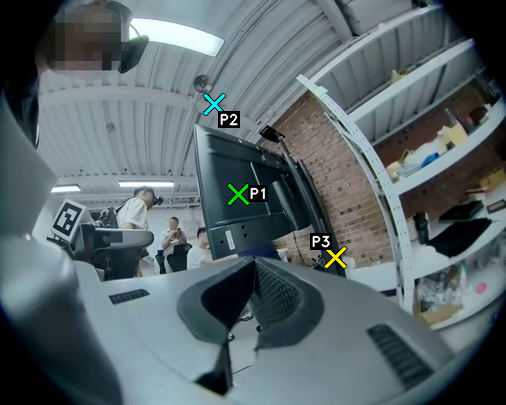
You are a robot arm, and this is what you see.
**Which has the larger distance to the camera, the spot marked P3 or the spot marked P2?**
The more distant is the spot marked P2.

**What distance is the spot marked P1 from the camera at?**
Somewhere near 0.505m.

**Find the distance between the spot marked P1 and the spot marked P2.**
Straight line: 1.726m.

